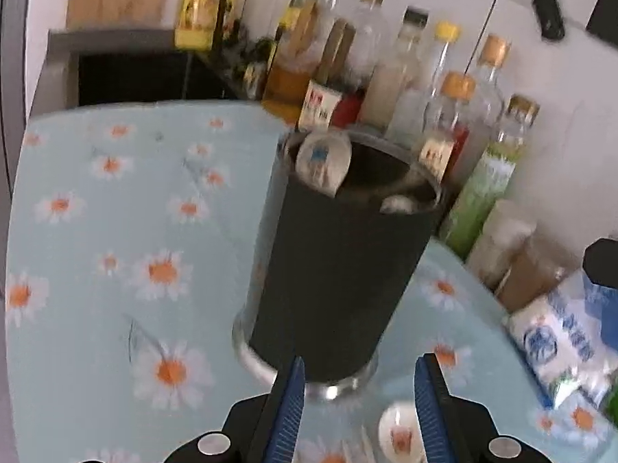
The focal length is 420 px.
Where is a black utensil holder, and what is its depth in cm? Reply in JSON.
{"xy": [347, 270], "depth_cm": 23.3}
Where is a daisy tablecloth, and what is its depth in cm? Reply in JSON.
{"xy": [100, 243], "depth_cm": 34.7}
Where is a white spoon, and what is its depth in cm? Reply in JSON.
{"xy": [403, 435], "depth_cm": 29.4}
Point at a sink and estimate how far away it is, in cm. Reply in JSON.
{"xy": [134, 78], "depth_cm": 87.2}
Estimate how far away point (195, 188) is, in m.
0.461
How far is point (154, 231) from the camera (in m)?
0.384
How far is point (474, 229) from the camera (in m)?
0.485
